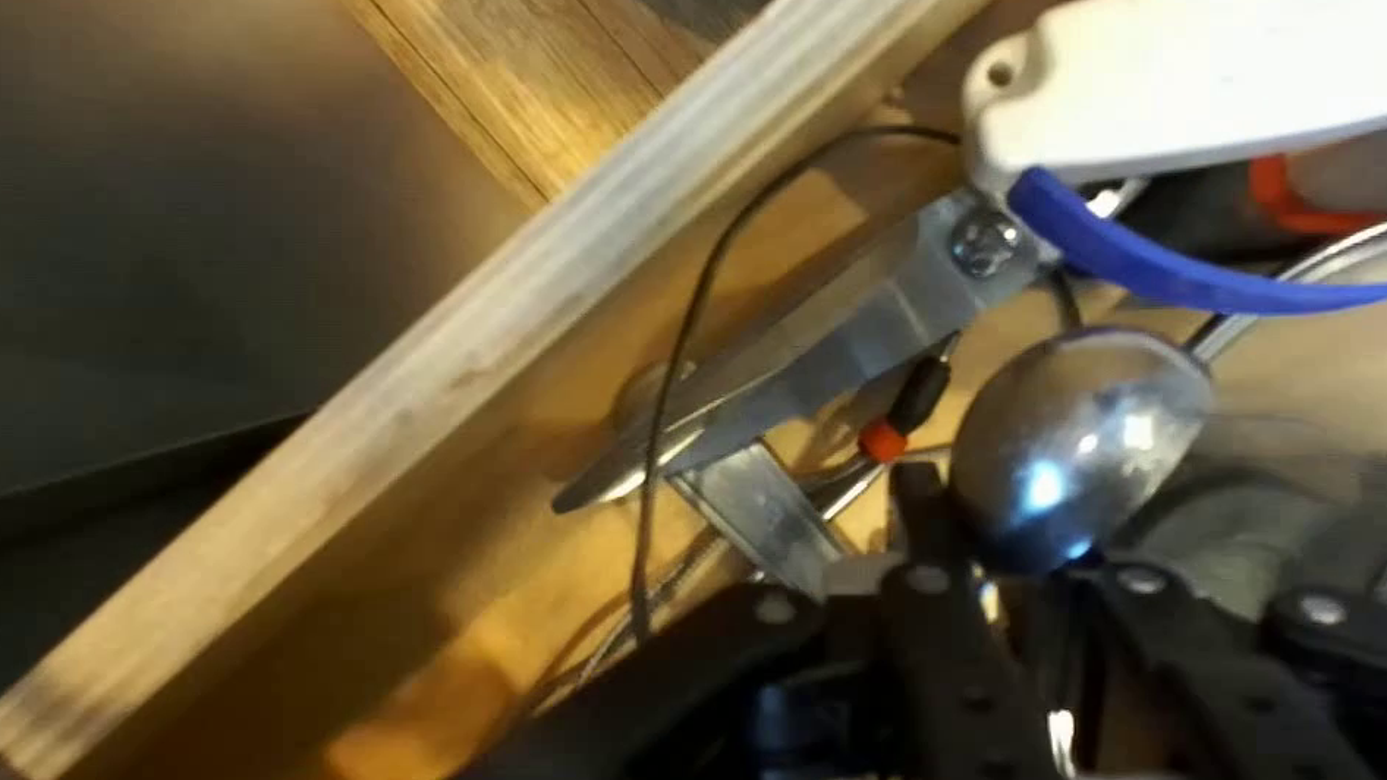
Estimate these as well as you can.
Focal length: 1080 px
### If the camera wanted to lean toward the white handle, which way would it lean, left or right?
Right

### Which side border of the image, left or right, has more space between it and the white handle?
Left

